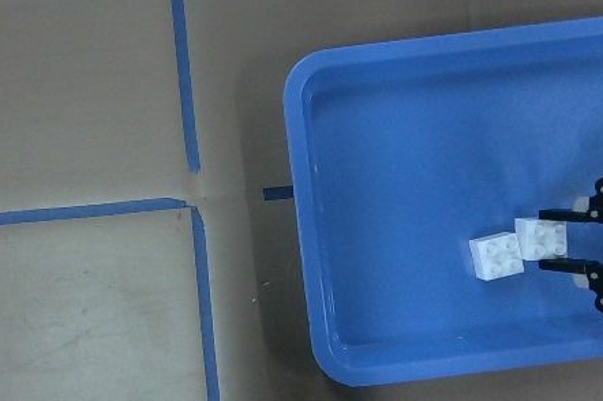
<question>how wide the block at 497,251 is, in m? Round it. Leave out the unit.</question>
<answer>0.04</answer>
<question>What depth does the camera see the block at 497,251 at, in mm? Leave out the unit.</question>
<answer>507</answer>
